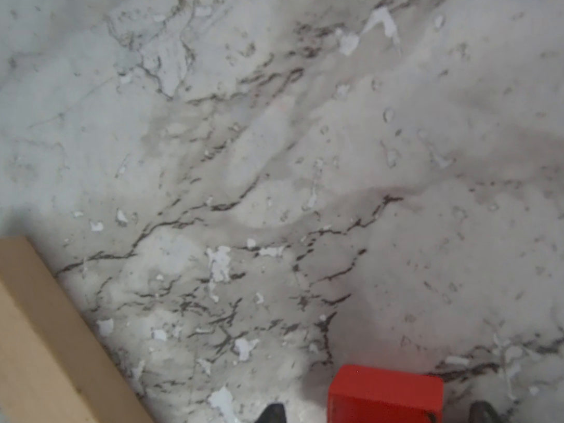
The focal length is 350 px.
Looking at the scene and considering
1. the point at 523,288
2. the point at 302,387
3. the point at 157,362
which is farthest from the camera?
the point at 157,362

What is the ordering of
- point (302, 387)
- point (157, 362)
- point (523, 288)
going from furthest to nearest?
point (157, 362), point (302, 387), point (523, 288)

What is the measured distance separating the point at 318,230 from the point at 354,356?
36mm

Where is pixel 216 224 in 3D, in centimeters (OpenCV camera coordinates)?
(-1.8, 0.4, 11.4)

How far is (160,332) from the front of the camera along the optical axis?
0.125m

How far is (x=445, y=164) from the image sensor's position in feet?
0.279

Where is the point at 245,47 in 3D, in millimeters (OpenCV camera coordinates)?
(-9, -43, 106)

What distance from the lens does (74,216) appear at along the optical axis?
5.29 inches

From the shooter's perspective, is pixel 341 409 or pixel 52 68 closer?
pixel 341 409

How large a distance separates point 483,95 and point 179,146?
0.288ft

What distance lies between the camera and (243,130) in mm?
108

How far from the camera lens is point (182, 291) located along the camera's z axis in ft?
0.394

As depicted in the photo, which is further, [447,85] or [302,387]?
[302,387]

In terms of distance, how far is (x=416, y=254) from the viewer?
90 mm

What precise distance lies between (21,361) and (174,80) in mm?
92

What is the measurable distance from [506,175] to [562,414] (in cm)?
6.2

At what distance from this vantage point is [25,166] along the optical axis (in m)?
0.141

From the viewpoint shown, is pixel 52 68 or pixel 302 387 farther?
pixel 52 68

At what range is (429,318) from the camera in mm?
89

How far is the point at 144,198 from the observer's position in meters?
0.123

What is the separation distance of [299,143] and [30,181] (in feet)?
0.309

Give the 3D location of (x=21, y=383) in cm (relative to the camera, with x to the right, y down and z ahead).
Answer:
(-7.6, 4.9, 12.7)
